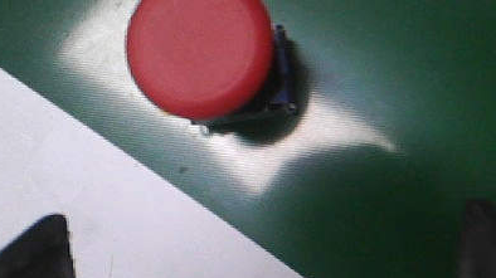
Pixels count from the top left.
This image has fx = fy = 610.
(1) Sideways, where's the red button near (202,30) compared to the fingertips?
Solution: 1.6 cm to the left
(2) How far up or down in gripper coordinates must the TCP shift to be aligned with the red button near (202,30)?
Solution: 3.2 cm up
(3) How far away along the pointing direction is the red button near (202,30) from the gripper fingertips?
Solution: 4.4 cm
